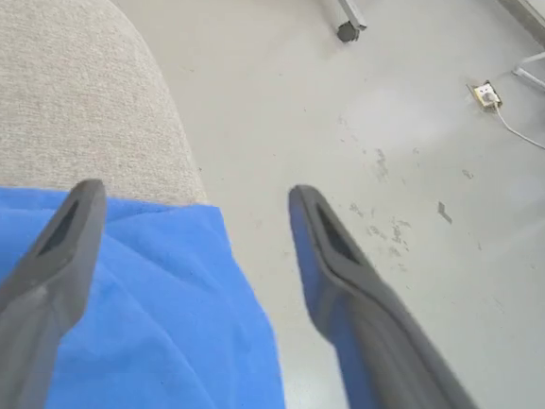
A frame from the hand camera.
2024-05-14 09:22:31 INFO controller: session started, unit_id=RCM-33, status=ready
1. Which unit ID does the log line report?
RCM-33
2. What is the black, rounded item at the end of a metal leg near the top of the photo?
It is a caster wheel.
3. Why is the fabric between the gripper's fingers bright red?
The fabric isn't red; it is blue.
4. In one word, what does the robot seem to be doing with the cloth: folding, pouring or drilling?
Folding
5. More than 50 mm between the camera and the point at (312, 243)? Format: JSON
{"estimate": true}
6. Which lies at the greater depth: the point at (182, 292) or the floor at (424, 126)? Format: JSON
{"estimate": "floor at (424, 126)"}
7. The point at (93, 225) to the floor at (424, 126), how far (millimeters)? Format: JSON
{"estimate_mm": 1420}
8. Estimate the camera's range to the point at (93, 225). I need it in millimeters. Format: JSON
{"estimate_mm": 97}
